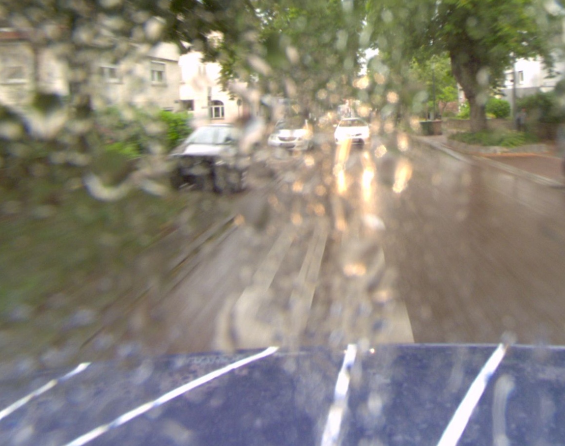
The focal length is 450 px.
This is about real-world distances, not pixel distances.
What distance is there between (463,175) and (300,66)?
17.1m

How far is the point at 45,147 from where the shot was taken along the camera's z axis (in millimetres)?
8581

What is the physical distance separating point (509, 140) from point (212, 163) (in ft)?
36.5

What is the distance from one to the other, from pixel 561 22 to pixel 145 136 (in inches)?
654

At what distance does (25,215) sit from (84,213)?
3059 millimetres

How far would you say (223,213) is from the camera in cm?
784

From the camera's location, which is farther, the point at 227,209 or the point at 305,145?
the point at 305,145

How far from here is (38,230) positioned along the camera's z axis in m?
5.87

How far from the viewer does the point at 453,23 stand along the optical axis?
1257 centimetres

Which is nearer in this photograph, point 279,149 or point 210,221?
point 210,221

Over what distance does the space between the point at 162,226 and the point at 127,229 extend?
0.43 meters

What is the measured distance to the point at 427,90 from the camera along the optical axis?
31976mm

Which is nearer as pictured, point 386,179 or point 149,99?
point 386,179

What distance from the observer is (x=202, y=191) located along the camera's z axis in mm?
10693

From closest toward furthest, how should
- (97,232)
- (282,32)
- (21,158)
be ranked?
(97,232) < (21,158) < (282,32)

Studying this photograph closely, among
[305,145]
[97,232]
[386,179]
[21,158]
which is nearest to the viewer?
[97,232]

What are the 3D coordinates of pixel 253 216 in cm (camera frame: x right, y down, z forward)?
(-43, -16, 803)

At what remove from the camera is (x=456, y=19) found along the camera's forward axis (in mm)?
12601

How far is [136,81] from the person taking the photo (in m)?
23.1

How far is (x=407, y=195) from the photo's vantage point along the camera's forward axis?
9002 millimetres

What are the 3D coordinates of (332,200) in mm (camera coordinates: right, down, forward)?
(1041, -449, 8883)

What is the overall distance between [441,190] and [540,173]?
3.89 meters

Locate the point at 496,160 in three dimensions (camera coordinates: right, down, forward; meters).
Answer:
(7.26, -1.98, 14.09)
